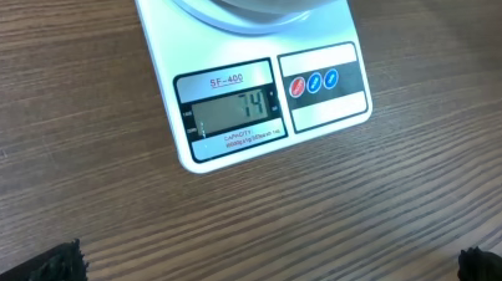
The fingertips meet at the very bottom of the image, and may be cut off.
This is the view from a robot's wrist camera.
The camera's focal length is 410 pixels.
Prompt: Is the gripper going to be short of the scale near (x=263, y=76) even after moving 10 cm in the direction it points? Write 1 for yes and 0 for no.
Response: 1

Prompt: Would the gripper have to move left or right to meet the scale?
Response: left

